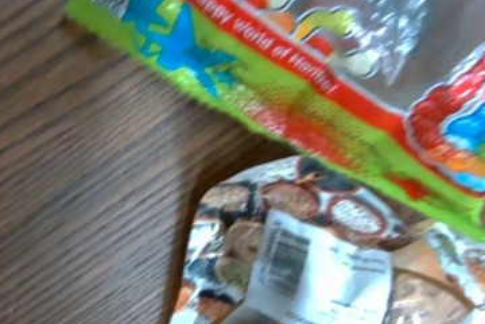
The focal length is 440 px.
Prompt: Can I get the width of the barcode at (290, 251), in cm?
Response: 1.2 cm

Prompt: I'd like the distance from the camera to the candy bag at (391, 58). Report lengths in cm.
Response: 10.6 cm

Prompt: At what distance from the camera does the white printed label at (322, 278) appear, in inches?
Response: 6.0 in

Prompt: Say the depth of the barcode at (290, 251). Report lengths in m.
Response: 0.153 m

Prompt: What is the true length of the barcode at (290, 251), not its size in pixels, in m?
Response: 0.021 m

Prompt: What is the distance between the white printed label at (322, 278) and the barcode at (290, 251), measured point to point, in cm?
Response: 1.4 cm

